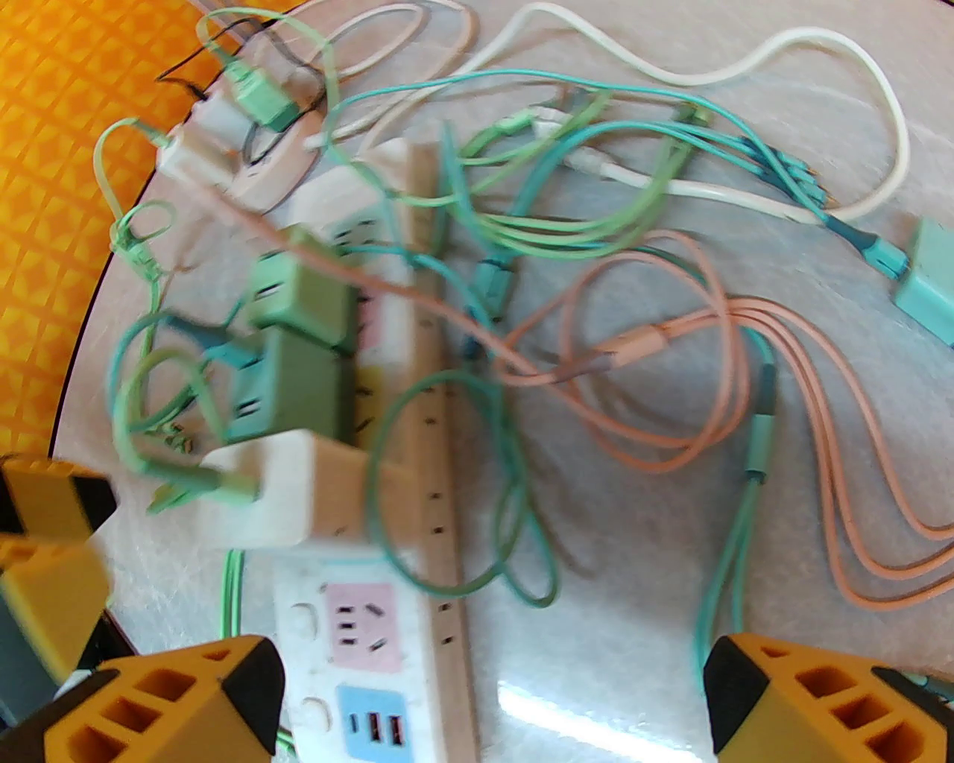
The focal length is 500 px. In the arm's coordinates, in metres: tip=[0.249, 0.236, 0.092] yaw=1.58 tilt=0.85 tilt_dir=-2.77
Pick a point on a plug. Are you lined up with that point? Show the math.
Plug: pixel (309, 475)
Going straight down, the gripper lands at: (577, 607)
Offset right in the picture ≈ -0.054 m
Offset up in the picture ≈ 0.040 m
Picture right, in the arm's axes = (cos(yaw), sin(yaw)) = (cos(1.58), sin(1.58)) = (-0.009, 1.000)
Picture up, in the arm's axes = (-sin(yaw), cos(yaw)) = (-1.000, -0.009)
Move = offset right × picture right + offset up × picture up = -0.054 × (-0.009, 1.000) + 0.040 × (-1.000, -0.009) = (-0.040, -0.054) m
Goal = tip + move = (0.249, 0.236) + (-0.040, -0.054) = (0.209, 0.182) m
Distance to move = √((-0.040)² + (-0.054)²) = 0.067 m
Lined up (within 0.02 m)? 0.067 ≥ 0.02, so no
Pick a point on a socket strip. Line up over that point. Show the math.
Socket strip: pixel (359, 634)
Going straight down, the gripper lands at: (577, 607)
Offset right in the picture ≈ -0.076 m
Offset up in the picture ≈ -0.011 m
Picture right, in the arm's axes = (cos(yaw), sin(yaw)) = (cos(1.58), sin(1.58)) = (-0.009, 1.000)
Picture up, in the arm's axes = (-sin(yaw), cos(yaw)) = (-1.000, -0.009)
Move = offset right × picture right + offset up × picture up = -0.076 × (-0.009, 1.000) + (-0.011) × (-1.000, -0.009) = (0.012, -0.076) m
Goal = tip + move = (0.249, 0.236) + (0.012, -0.076) = (0.261, 0.160) m
Distance to move = √(0.012² + (-0.076)²) = 0.077 m
Lined up before the move (within 0.02 m)? 0.077 ≥ 0.02, so no
